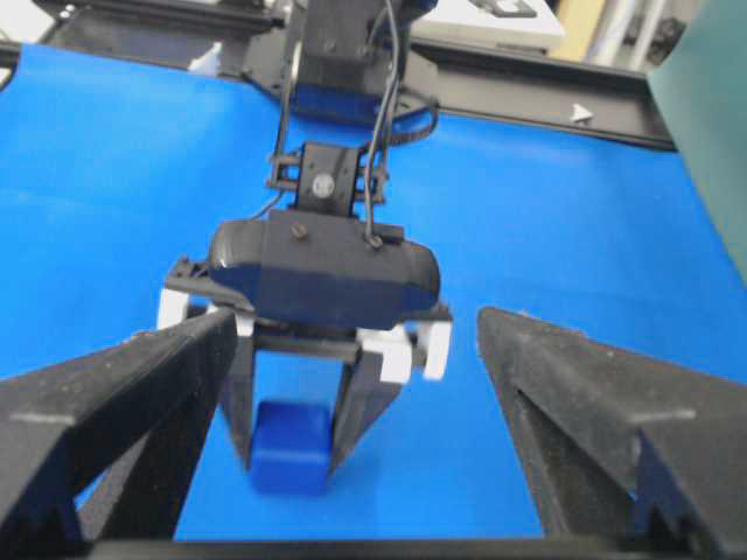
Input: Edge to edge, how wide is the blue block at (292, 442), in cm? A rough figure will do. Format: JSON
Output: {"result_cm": 4}
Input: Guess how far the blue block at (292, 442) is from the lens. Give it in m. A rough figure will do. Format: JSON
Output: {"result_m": 0.38}
